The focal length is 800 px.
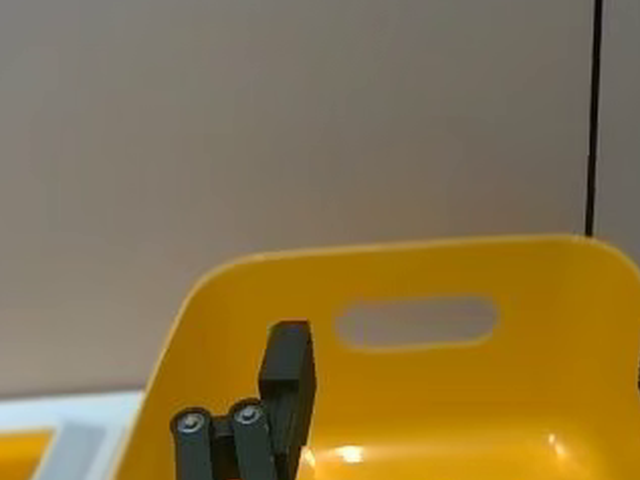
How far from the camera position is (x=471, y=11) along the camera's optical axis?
0.360 meters

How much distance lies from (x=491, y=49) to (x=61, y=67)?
20.6 centimetres

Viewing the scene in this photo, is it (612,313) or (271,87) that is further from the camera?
(271,87)

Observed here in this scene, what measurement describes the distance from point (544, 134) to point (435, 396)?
0.148m

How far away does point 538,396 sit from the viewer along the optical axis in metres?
0.409

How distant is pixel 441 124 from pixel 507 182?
0.162 ft

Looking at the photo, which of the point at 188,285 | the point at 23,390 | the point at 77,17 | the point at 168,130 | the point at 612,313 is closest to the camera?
the point at 612,313

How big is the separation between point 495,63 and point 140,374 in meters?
0.279

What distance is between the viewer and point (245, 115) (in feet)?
1.315

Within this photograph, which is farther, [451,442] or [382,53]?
[451,442]

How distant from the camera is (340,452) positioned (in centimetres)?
43.0

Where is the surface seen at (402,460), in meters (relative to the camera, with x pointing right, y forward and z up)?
(0.044, 0.422, -0.116)

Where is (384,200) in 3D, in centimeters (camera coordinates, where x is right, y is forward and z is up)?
(3.5, 42.0, 2.1)

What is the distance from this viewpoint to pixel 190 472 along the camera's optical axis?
0.149 m

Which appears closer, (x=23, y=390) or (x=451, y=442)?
(x=451, y=442)

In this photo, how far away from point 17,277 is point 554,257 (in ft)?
0.959

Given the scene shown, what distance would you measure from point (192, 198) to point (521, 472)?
22.2 centimetres

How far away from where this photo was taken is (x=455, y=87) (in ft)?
1.254

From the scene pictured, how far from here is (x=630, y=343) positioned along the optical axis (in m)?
0.339

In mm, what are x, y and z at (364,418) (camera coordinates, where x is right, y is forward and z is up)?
(25, 427, -94)

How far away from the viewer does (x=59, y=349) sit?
49.1 centimetres

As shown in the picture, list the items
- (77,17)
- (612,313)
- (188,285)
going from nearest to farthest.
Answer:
1. (612,313)
2. (77,17)
3. (188,285)

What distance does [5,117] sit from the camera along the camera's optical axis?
0.412m
